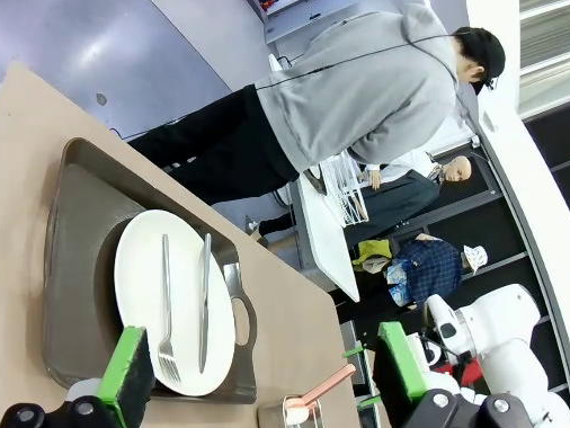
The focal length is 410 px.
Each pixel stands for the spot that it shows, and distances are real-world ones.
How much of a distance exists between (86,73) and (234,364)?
1592mm

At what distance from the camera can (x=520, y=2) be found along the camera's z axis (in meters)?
2.88

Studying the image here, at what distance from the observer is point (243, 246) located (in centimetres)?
81.7

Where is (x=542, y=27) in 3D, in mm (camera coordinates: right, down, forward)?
(2505, -1788, 3109)

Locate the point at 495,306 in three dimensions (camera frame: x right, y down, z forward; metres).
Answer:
(0.334, 0.145, 0.580)

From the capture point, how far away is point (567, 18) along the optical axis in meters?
2.96

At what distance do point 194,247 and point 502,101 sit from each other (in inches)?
163.22

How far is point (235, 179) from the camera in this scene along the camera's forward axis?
122.3cm

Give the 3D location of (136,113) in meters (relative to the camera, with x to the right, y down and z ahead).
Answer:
(-0.751, -0.520, 1.956)

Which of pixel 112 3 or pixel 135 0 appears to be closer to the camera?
pixel 112 3

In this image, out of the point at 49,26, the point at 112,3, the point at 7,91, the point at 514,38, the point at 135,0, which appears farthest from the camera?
the point at 514,38

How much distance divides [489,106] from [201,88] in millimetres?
2866

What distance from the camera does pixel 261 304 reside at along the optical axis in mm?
797

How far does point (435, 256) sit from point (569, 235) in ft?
5.68

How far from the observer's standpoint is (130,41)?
83.27 inches

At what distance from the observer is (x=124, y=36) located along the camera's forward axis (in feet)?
6.81

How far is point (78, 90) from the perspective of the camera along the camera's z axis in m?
1.57

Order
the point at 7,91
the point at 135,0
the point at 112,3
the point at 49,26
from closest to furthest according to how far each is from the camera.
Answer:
the point at 7,91 → the point at 49,26 → the point at 112,3 → the point at 135,0

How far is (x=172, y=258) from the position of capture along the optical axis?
0.55 meters

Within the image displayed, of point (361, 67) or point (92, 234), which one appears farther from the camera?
point (361, 67)

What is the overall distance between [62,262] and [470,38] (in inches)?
46.83

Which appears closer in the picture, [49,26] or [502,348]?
[502,348]

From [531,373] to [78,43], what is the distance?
81.15 inches
